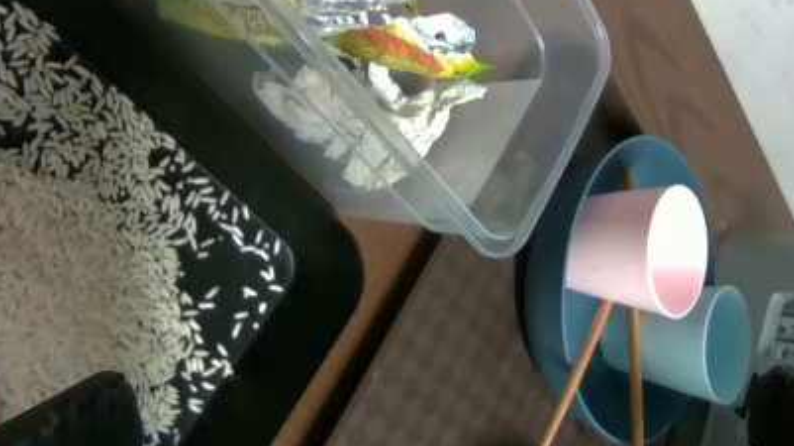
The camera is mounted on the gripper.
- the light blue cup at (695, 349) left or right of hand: right
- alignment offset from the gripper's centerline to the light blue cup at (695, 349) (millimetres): 158 right, 197 down
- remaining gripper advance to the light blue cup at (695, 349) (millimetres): 236
